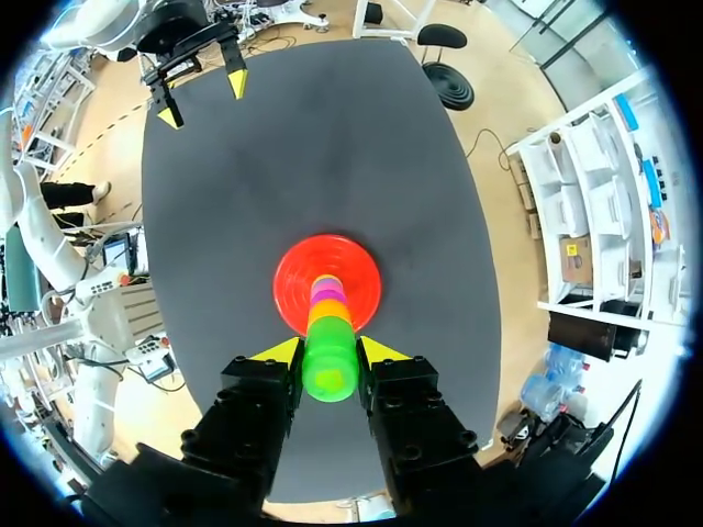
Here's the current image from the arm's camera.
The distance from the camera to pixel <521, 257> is 113 centimetres.
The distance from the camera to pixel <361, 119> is 38 centimetres.
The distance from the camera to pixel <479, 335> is 38 centimetres.
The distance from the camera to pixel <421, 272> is 38 centimetres.
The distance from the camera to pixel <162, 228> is 36 centimetres.
